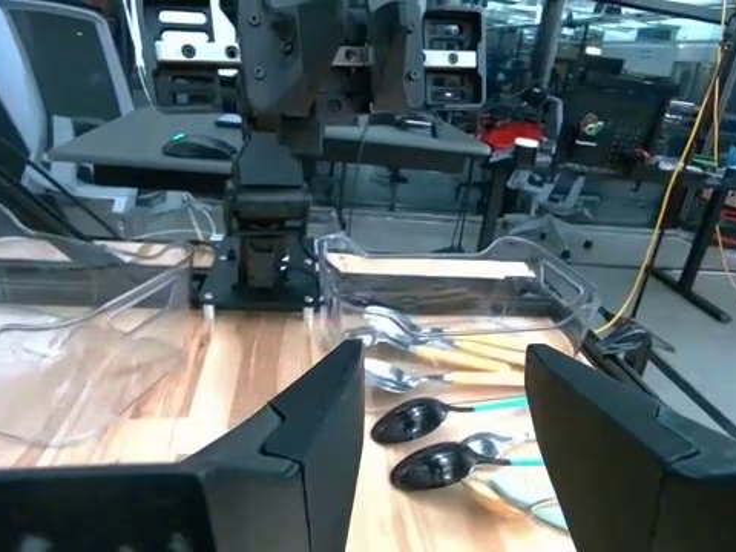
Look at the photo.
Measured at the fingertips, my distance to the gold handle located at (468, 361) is 40.4 cm.
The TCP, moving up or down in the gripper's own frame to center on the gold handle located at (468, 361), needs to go 20.4 cm down.
